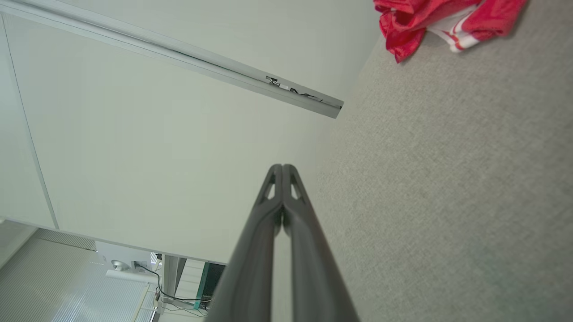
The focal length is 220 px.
Input: Estimate how far from the lens pixel [121, 71] is. [millimeters]
Output: 644 mm
Input: Would you say pixel [495, 175] is behind pixel [400, 129], depth-wise, from the camera's view?
Output: nope
Input: Could you tell me how far apart pixel [120, 40] and pixel [444, 21] really are? [millimeters]
Output: 758 mm
Input: Could you estimate how far pixel [444, 21] is from the camera? [millimeters]
Output: 200 mm
Input: Is pixel [120, 40] or is pixel [452, 42] the farther one from the camera?
Output: pixel [120, 40]
Input: Estimate depth: pixel [253, 70]. [millimeters]
Output: 658 mm
Input: What's the as-the-crow-flies distance from pixel [400, 129] to pixel [253, 70]? [millimeters]
Output: 532 mm
